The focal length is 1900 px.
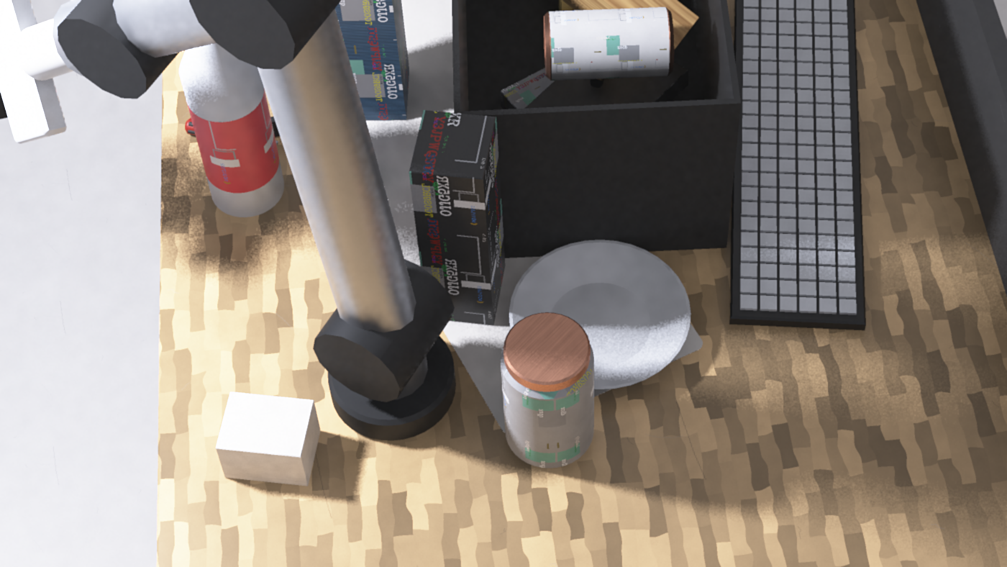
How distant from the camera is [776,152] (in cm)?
194.6

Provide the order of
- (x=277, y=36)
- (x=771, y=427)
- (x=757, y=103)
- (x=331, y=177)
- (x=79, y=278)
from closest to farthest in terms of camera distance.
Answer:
(x=277, y=36)
(x=331, y=177)
(x=771, y=427)
(x=757, y=103)
(x=79, y=278)

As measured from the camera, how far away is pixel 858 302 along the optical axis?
6.033ft

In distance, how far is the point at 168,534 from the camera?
173.5 cm

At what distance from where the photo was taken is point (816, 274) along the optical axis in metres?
1.860

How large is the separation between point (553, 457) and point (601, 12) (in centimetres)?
42.8

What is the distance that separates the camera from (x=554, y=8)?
6.865 ft

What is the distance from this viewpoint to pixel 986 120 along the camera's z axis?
6.110 ft

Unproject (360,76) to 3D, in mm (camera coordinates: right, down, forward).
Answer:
(-147, -213, 1955)

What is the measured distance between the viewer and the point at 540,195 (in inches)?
71.66

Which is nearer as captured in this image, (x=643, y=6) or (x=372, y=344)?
(x=372, y=344)

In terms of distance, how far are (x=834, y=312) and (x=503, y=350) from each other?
360mm

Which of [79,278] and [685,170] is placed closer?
[685,170]

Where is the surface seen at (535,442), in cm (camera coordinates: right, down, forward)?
(2.9, 14.3, 171.9)

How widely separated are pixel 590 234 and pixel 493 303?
123 millimetres

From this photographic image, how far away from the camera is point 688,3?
209.0cm

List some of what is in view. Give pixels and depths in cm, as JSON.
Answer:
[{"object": "box", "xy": [459, 210], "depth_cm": 171.0}]

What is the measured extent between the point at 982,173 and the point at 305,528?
0.755 m
